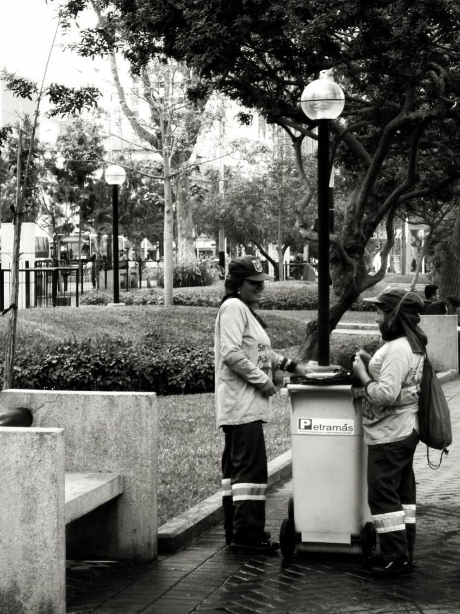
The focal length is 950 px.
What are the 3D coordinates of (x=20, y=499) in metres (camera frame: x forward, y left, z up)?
(4.40, 0.97, -0.90)

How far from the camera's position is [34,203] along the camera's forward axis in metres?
35.9

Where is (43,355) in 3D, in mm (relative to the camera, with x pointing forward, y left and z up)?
(12844, 2524, -660)

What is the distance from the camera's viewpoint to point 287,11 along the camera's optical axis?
482 inches

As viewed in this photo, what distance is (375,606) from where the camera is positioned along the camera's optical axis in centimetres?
488

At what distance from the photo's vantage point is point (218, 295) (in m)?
26.8

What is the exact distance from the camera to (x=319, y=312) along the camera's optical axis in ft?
31.0

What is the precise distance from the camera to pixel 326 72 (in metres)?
17.2

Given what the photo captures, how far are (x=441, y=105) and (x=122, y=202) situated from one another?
33.4 m

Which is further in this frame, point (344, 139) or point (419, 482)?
point (344, 139)

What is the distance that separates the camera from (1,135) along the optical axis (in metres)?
7.82

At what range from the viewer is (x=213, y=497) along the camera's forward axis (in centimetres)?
704

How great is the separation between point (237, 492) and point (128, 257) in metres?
62.4

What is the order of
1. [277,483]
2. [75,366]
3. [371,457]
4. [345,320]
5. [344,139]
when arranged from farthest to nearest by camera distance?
1. [345,320]
2. [344,139]
3. [75,366]
4. [277,483]
5. [371,457]

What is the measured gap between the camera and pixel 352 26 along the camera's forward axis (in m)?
12.6

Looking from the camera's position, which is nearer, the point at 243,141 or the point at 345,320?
the point at 345,320

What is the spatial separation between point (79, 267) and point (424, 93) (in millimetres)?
11522

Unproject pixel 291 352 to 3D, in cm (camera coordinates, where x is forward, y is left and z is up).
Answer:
(1736, -112, -83)

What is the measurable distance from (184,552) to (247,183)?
39.6 m

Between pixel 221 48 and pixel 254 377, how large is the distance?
8041 mm

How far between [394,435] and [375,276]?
30.7 feet

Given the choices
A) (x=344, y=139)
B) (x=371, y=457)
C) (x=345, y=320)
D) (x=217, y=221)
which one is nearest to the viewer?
(x=371, y=457)

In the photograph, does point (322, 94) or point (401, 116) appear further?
point (401, 116)
